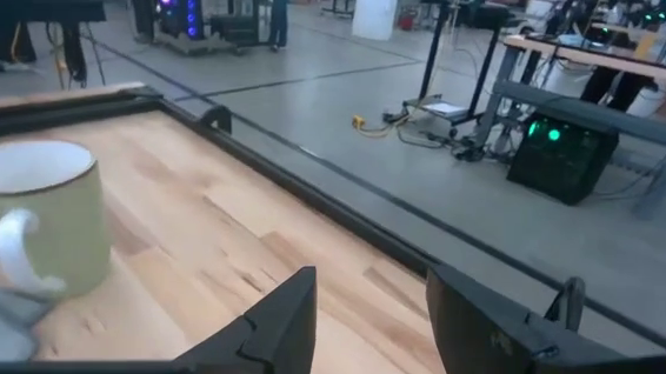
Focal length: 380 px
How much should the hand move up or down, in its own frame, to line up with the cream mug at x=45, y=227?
2.2 in down.
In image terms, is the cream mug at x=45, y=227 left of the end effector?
Yes.
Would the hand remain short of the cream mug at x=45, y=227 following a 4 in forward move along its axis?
Yes.
